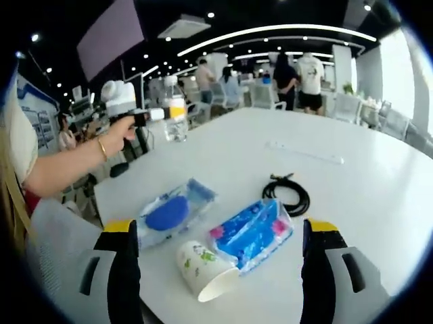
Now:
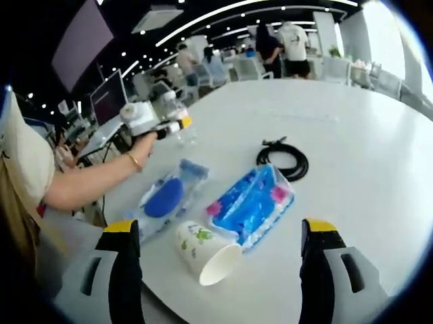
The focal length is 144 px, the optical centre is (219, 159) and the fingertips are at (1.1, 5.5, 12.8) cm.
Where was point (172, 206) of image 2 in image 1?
[175, 222]
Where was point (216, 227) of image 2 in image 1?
[219, 250]
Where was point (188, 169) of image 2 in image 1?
[195, 190]
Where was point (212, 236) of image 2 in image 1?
[215, 258]
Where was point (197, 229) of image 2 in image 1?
[201, 250]
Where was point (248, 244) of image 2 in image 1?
[245, 269]
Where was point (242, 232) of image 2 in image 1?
[241, 258]
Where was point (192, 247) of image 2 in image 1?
[196, 267]
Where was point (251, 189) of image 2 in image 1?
[256, 220]
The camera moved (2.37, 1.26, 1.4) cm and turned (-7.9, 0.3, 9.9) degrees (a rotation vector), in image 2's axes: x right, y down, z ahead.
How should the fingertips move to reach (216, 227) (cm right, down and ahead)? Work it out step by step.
In image 1: (219, 250)
Lens distortion: too large to triangulate
Depth by eye ≈ 18.1 cm
Right of the camera ≈ -0.4 cm
Down from the camera ≈ 9.3 cm
Offset = (right, down, depth) - fingertips = (-0.4, 9.3, 18.1) - (1.1, 5.5, 12.8) = (-1.5, 3.8, 5.3) cm
Between the fingers? no
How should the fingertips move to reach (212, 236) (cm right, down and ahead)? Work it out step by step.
In image 1: (215, 258)
Lens distortion: too large to triangulate
Depth by eye ≈ 15.4 cm
Right of the camera ≈ -0.8 cm
Down from the camera ≈ 9.3 cm
Offset = (right, down, depth) - fingertips = (-0.8, 9.3, 15.4) - (1.1, 5.5, 12.8) = (-1.9, 3.8, 2.6) cm
Between the fingers? no
